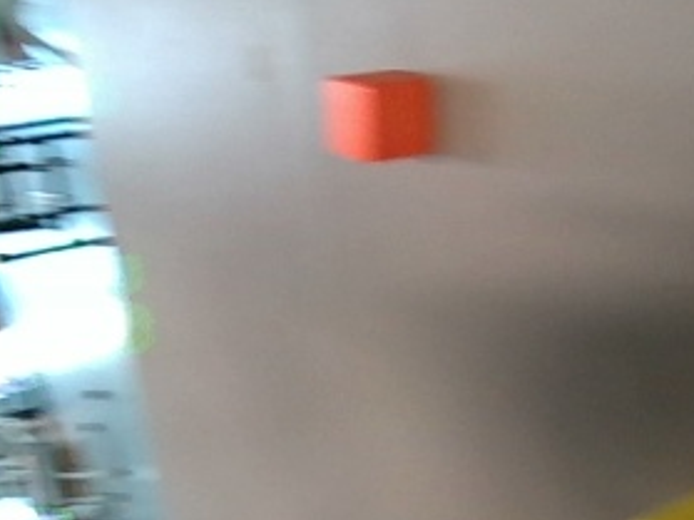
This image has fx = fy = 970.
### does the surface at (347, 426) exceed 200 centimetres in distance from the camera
no

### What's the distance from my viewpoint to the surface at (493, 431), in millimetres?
roughly 620 millimetres

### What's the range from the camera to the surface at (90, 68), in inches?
roughly 52.9 inches

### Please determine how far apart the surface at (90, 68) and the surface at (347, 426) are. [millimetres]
roughly 742 millimetres

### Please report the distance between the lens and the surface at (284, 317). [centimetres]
roughly 90.1 centimetres

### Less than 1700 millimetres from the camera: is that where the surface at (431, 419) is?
yes

